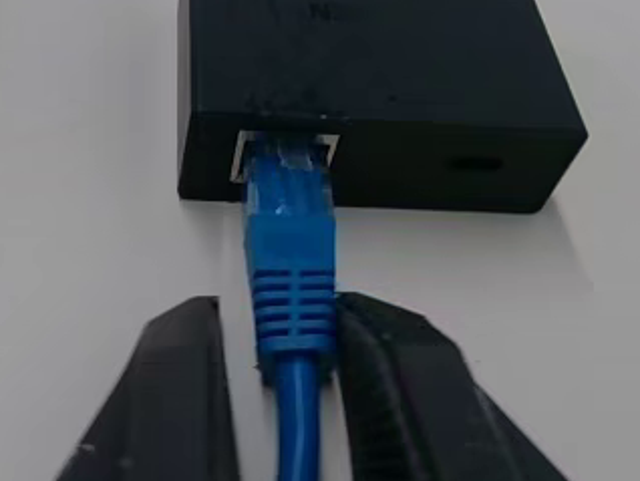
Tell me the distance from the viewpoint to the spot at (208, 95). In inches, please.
4.1in

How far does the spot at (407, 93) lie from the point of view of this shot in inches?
4.4in

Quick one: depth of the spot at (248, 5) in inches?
4.5in

